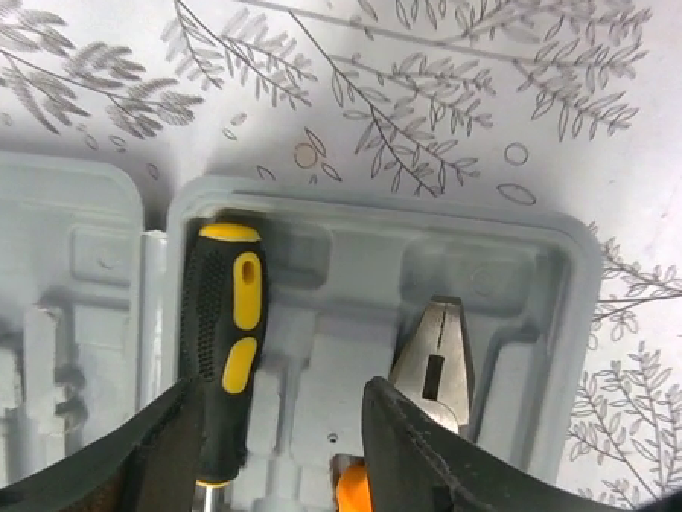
For a narrow frame that holds only half the photo, right or left, which half should go in so the part of the case seen at (x=12, y=300) is included?
=> left
Would a line sliding down from the top of the photo reach the thin metal shaft seen at (x=212, y=492) before the screwdriver seen at (x=223, y=305)?
=> no
